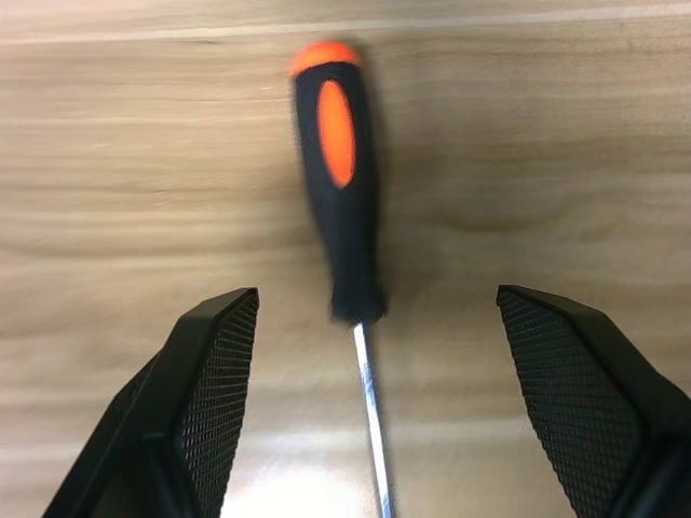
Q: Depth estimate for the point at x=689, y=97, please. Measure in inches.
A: 5.8 in
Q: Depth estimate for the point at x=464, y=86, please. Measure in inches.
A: 5.8 in
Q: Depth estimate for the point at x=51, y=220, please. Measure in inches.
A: 5.8 in
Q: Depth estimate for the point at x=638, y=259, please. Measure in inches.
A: 5.7 in
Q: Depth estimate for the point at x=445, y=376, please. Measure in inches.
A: 5.6 in
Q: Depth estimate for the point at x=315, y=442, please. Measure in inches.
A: 5.7 in
